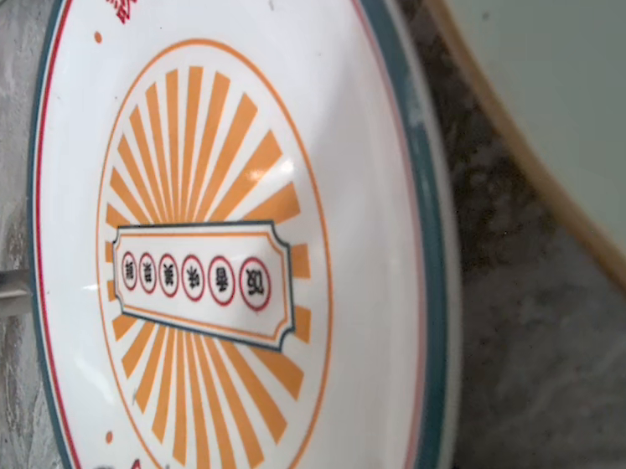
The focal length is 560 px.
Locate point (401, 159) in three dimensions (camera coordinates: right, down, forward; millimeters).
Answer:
(13, -11, 85)

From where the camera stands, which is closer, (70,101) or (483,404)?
(483,404)

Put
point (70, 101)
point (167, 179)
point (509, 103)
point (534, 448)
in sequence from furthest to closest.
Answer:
point (70, 101)
point (167, 179)
point (534, 448)
point (509, 103)

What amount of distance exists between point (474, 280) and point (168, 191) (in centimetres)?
9.2

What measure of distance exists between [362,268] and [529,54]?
0.148 ft

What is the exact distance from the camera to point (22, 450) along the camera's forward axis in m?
0.290

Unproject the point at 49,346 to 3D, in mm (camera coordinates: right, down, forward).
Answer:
(-97, 37, 203)

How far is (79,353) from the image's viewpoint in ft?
0.646

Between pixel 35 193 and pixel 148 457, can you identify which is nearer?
pixel 148 457

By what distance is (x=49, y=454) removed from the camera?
260 mm

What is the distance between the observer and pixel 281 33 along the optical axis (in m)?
0.111

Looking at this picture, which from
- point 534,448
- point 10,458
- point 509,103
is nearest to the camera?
point 509,103

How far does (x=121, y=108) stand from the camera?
0.567 feet

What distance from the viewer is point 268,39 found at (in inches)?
4.52

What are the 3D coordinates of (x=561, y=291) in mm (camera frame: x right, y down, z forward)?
(35, 7, 85)

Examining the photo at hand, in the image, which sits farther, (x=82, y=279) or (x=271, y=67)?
(x=82, y=279)

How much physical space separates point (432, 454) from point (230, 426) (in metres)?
0.072

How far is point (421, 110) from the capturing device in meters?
0.079

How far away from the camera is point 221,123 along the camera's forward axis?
0.135 m

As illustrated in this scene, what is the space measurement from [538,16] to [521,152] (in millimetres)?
15

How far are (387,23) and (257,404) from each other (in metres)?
0.086

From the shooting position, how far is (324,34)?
0.099 meters

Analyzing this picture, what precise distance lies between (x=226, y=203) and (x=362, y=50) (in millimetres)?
58
